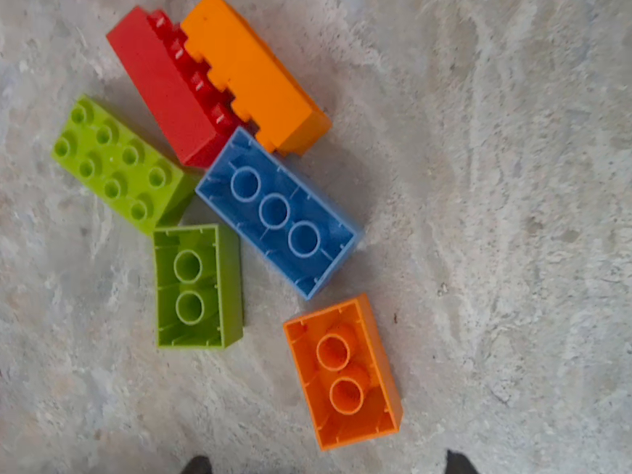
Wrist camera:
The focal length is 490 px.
Which is nearer in depth, the surface at (38, 337) or the surface at (390, 123)? Answer: The surface at (390, 123).
Along the viewing direction, how far away is the surface at (439, 135)? Round it. Answer: Maybe 20cm.
Check the photo: how much farther is the surface at (171, 406) than the surface at (477, 356)? Round it. Answer: Around 4cm deeper.
the depth at the surface at (583, 382)? Round it. Answer: 19cm.
How far does the camera sit from the surface at (3, 75)? Round it. Answer: Approximately 26cm.
The surface at (3, 75) to the surface at (390, 123), how far? Round it. Answer: 21cm
how far between the surface at (171, 406) and the surface at (583, 382)
Round it. Answer: Around 18cm, point to point.
